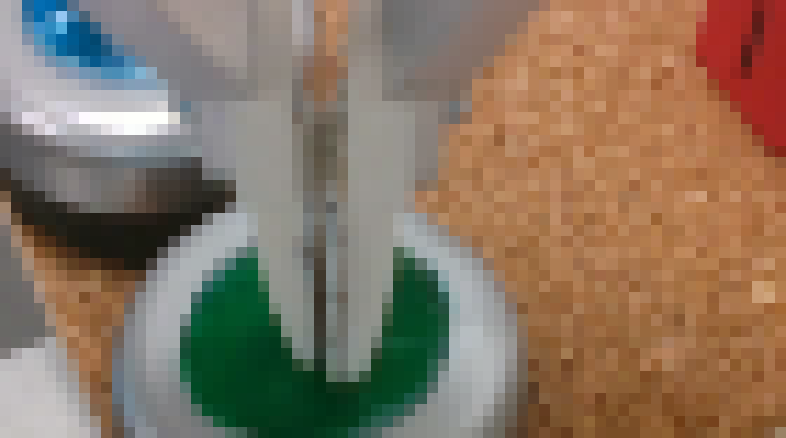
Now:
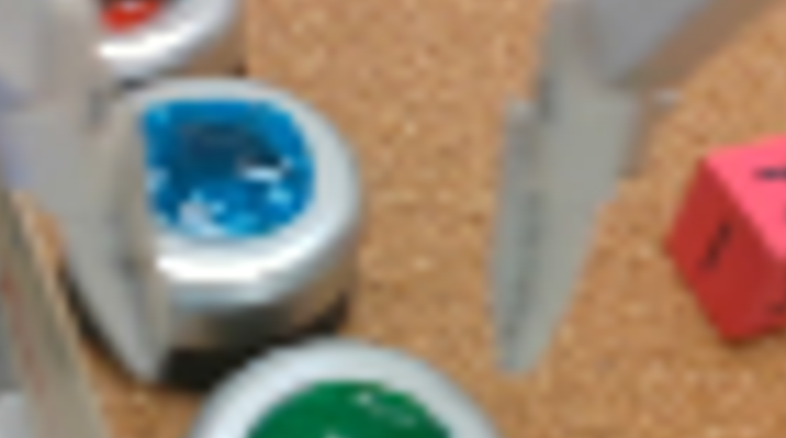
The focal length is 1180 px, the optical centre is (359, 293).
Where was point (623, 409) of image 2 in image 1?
[656, 243]
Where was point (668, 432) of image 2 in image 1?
[711, 262]
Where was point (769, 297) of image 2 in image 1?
out of view
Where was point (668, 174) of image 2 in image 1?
out of view
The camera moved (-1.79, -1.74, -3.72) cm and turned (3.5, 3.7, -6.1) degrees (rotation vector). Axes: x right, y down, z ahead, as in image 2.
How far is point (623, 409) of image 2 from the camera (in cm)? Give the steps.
Same point in image 1: (656, 243)
Lens distortion: small
Without the rotation = (656, 243) rotated by (-3.5, -3.7, 6.1) degrees = (576, 343)
Disparity in y = 343 - 409 = -66 px
Pixels from centre = 343 - 293 = 50 px
Depth = (focal length × move down - pixels from centre × move ahead) / disparity = (1180 × (-1.74) - 50 × (-3.72)) / (-66) = (-2053.2 - (-186)) / (-66) = -1867.2 / (-66) = 28.3 cm
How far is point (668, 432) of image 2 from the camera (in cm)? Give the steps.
Same point in image 1: (711, 262)
Lens distortion: small
Without the rotation = (711, 262) rotated by (-3.5, -3.7, 6.1) degrees = (627, 367)
Disparity in y = 367 - 432 = -65 px
Pixels from centre = 367 - 293 = 74 px
Depth = (focal length × move down - pixels from centre × move ahead) / disparity = (1180 × (-1.74) - 74 × (-3.72)) / (-65) = (-2053.2 - (-275.28)) / (-65) = -1777.92 / (-65) = 27.4 cm
